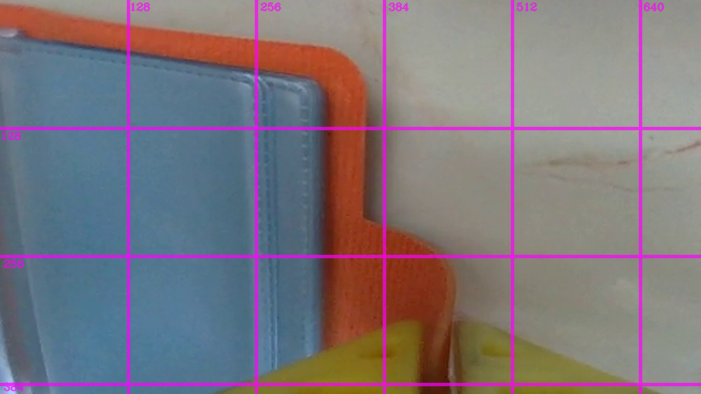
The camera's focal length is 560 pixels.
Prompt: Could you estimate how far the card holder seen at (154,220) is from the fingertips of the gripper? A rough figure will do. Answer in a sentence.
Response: Measured from the fingertips, the card holder seen at (154,220) is 6 centimeters away.

